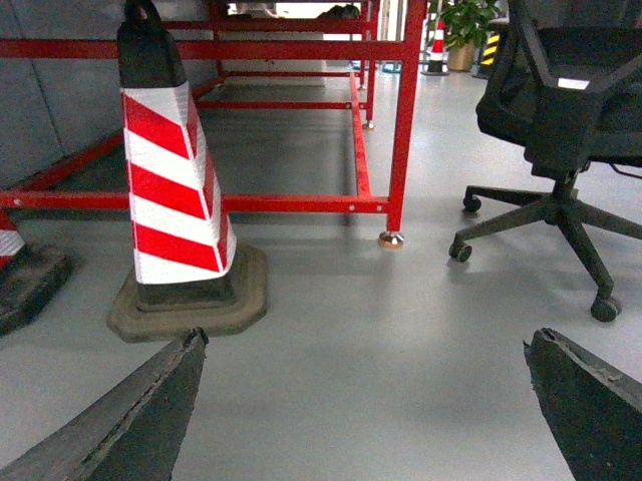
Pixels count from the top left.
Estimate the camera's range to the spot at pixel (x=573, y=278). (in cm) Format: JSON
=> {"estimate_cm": 111.0}
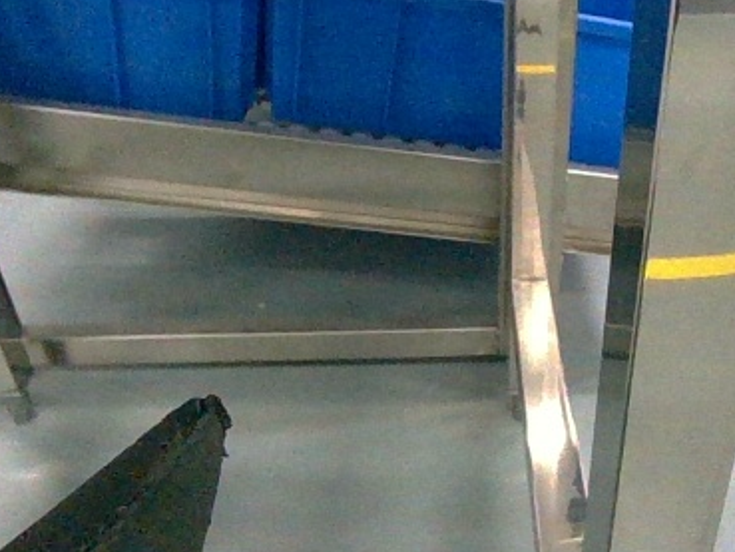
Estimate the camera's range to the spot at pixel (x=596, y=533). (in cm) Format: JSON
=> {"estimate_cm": 29.1}
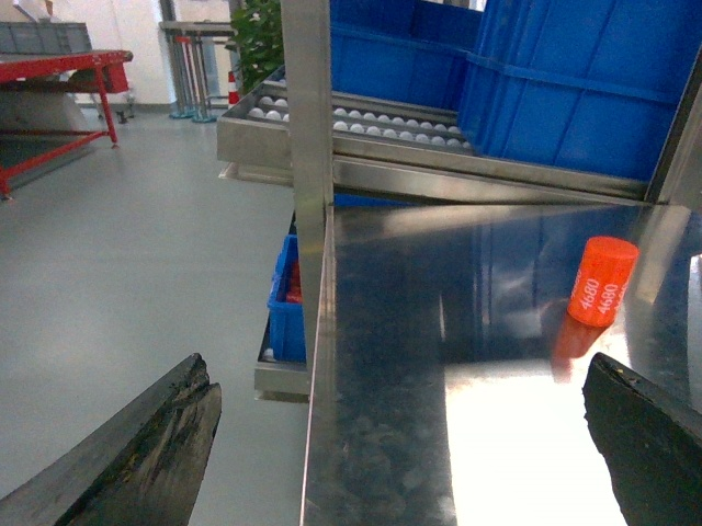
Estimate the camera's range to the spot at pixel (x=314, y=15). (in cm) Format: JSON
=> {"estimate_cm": 59.2}
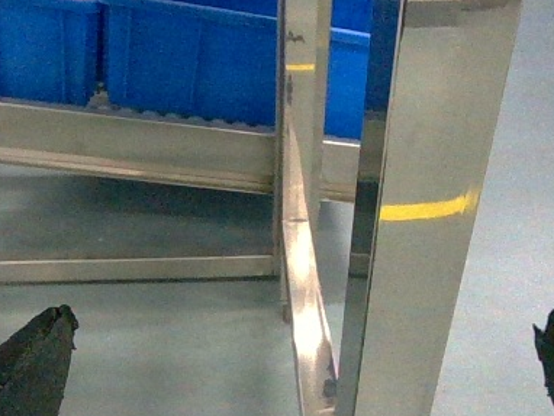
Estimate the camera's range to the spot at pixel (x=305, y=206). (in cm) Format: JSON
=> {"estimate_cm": 79.5}
